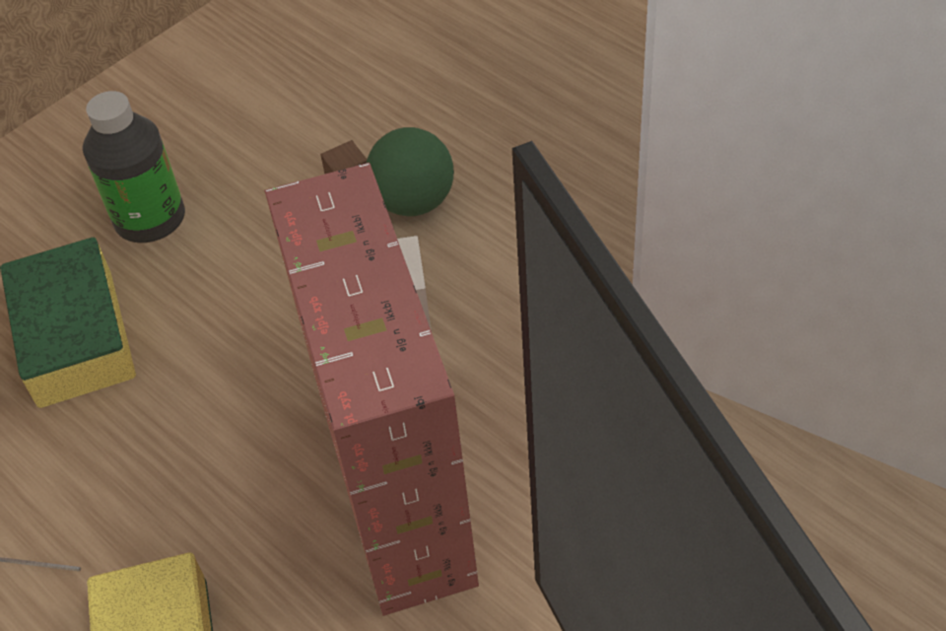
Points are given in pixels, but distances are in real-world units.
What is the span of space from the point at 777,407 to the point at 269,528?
34.0 centimetres

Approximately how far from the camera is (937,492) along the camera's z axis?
2.713 feet

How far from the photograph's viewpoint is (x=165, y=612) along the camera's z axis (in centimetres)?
76.8

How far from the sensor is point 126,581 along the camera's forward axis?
78.2cm

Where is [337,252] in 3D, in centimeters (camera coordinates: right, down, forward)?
(-7.3, -3.4, 70.4)

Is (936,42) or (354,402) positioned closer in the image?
(936,42)

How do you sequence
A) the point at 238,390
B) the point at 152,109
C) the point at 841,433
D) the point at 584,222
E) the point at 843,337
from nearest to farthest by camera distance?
the point at 584,222 → the point at 843,337 → the point at 841,433 → the point at 238,390 → the point at 152,109

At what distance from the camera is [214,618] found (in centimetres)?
80.4

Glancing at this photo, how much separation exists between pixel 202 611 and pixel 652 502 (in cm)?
40.1

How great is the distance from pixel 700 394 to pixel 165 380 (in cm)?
59.9

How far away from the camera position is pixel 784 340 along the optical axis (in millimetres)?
805

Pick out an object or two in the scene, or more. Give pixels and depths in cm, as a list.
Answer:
- ball (411, 171): 95.0 cm
- box (378, 385): 64.8 cm

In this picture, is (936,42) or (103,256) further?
(103,256)

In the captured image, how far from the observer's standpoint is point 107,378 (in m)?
0.909

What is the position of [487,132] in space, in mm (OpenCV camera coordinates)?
(11, -147, 1051)

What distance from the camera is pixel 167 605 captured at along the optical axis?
2.528ft

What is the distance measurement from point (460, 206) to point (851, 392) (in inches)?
13.34

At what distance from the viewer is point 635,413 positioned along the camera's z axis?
1.446 ft
